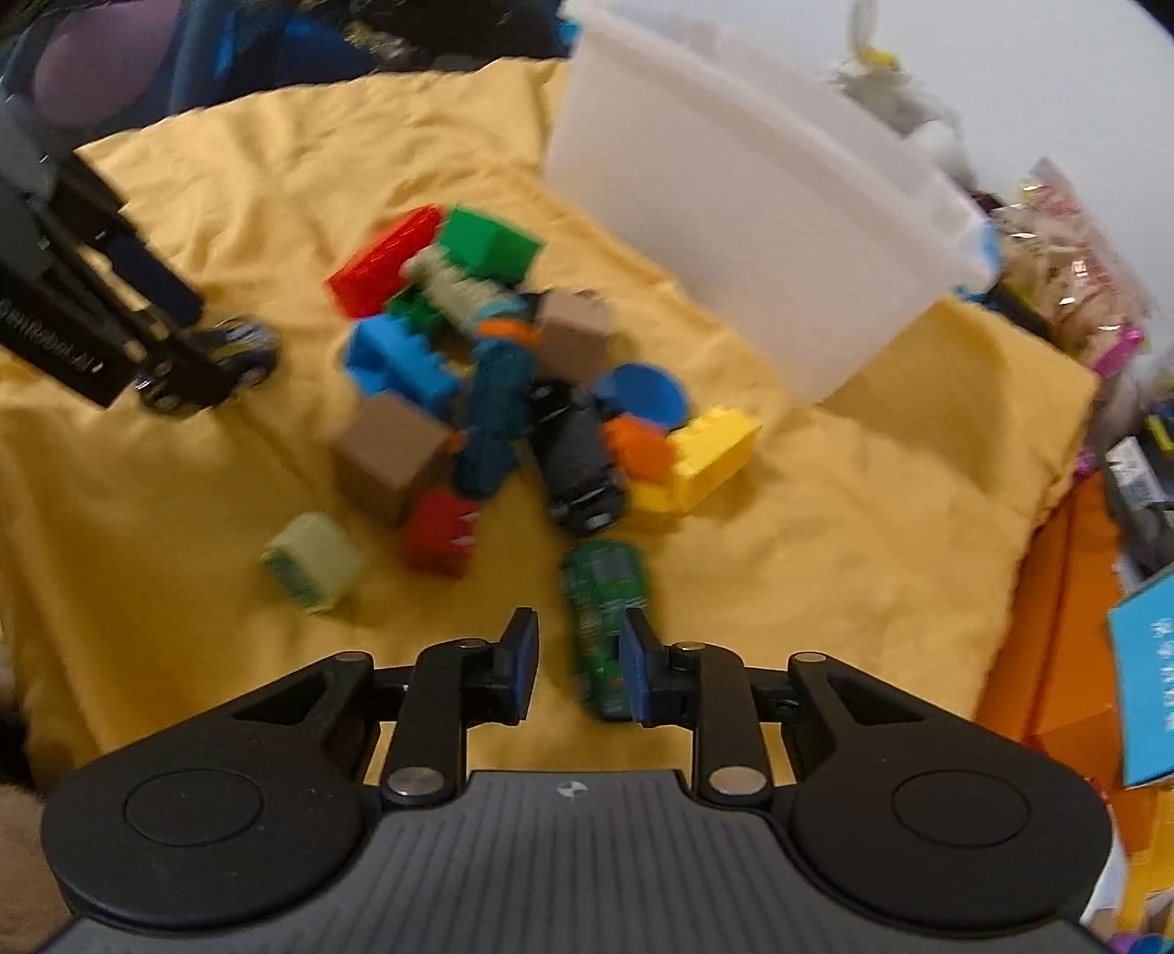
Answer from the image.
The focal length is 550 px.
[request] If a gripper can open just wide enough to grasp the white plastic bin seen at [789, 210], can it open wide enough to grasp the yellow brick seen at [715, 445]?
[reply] yes
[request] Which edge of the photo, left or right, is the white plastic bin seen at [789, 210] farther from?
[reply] left
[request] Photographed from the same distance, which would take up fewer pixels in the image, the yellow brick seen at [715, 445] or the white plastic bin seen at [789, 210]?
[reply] the yellow brick
